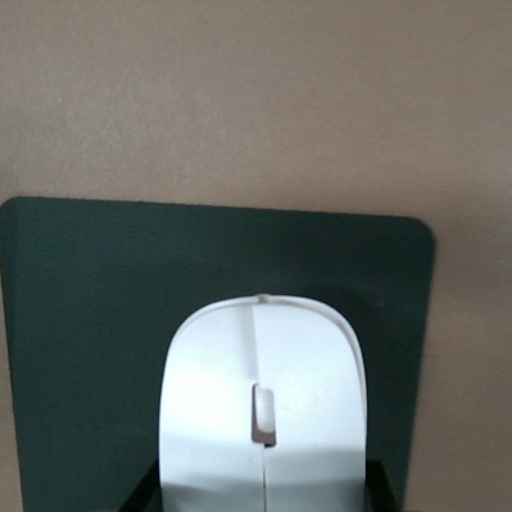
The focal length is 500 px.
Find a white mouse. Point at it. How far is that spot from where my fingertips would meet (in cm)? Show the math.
Where the fingertips would meet: at (268, 501), depth ≈ 16.4 cm
White mouse: at (262, 422), depth ≈ 13.8 cm
Forward = object depth − fingertip depth = 13.8 − 16.4 = -2.6 cm
Right of the fingertips ≈ 0.0 cm
Down from the fingertips ≈ -3.2 cm
Total distance = √(forward² + right² + down²) = √((-2.6)² + 0.0² + (-3.2)²) = 4.1 cm
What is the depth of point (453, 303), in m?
0.184
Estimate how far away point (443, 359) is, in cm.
18.9
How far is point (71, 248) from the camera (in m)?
0.181
